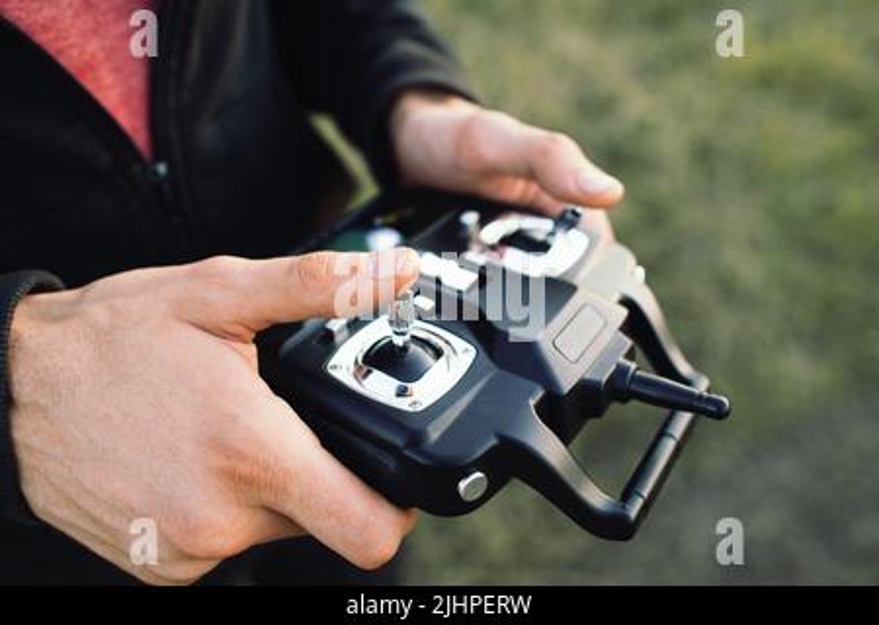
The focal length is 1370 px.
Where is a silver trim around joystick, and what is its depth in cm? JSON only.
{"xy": [391, 385], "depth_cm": 45.4}
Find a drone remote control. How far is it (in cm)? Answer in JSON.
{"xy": [491, 364], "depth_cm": 46.4}
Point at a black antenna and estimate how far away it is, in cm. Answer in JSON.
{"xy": [665, 393], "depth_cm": 47.4}
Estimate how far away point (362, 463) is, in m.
0.450
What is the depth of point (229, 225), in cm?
56.8
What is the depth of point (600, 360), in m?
0.474
